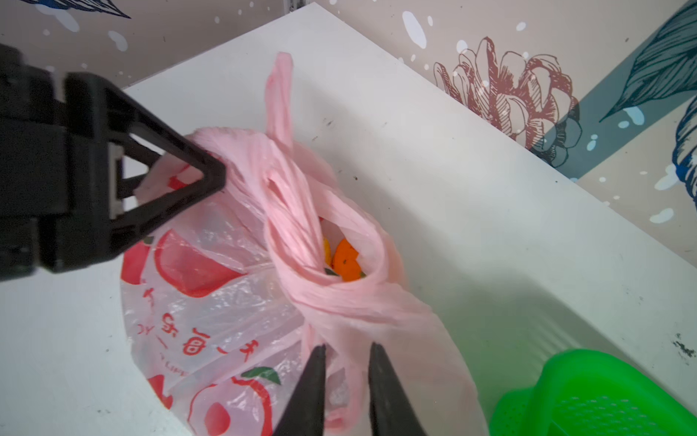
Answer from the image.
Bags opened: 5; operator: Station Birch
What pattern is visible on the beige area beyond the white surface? It bears pale spots and line-drawn, plant-like designs.
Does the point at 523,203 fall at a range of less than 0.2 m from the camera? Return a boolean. false
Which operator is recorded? Station Birch
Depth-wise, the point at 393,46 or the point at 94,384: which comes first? the point at 94,384
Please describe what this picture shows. A black gripper is positioned at a pink, partly translucent plastic bag with red printed designs on a white surface, with a bright green container at the lower right.
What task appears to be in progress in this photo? Handling or untying a plastic bag
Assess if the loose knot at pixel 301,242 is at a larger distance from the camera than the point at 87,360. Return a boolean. false
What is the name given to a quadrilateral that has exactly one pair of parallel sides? Such a quadrilateral is called a trapezoid, or a trapezium in British usage.
